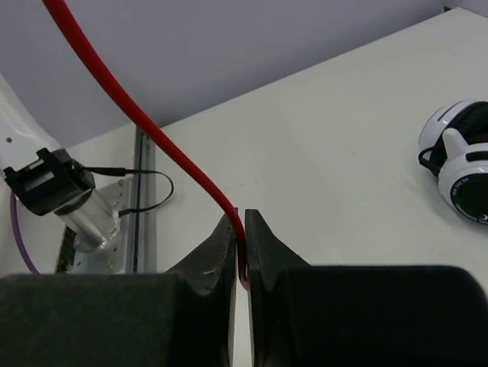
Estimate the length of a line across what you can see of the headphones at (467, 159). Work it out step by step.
True span ≈ 12.7 cm
Opposite edges: (467, 100), (467, 217)
Apparent span = 217 − 100 = 117 px
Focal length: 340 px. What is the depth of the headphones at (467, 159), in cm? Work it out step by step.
Distance from the camera = focal length × true span / apparent span = 340 × 12.7 / 117 = 36.9 cm
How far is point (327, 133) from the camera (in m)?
0.550
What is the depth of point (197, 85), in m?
0.735
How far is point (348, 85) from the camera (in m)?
0.626
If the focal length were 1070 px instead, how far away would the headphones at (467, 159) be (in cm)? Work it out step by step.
Distance from the camera = focal length × true span / apparent span = 1070 × 12.7 / 117 = 116.1 cm
